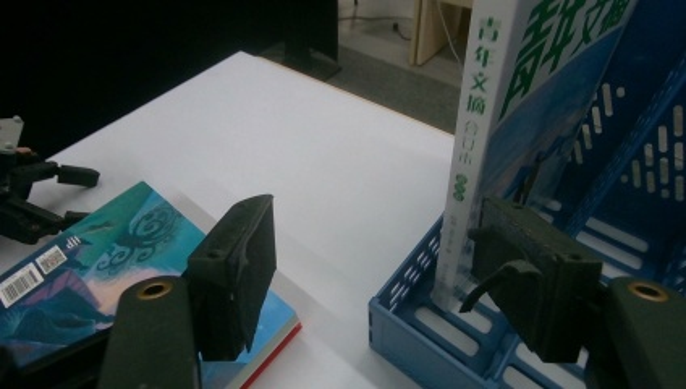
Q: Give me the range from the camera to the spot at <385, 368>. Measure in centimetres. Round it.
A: around 29 cm
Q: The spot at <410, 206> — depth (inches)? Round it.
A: around 15 in
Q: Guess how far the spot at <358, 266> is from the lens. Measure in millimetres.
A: around 348 mm
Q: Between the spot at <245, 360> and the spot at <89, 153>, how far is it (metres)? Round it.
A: around 0.41 m
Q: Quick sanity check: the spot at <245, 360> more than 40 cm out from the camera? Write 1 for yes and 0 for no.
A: 0
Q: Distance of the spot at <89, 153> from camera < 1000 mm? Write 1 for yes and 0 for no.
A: 1
